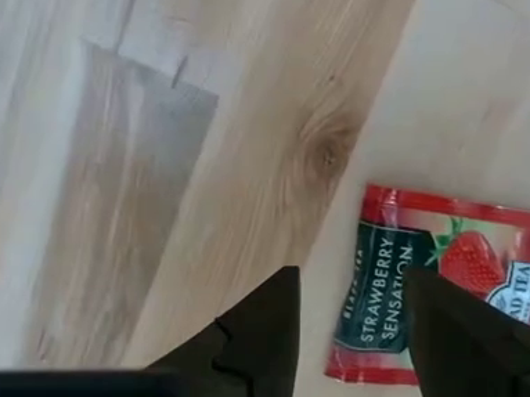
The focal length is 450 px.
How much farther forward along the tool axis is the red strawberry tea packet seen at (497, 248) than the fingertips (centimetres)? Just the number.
3.9
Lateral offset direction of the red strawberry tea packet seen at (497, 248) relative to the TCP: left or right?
right
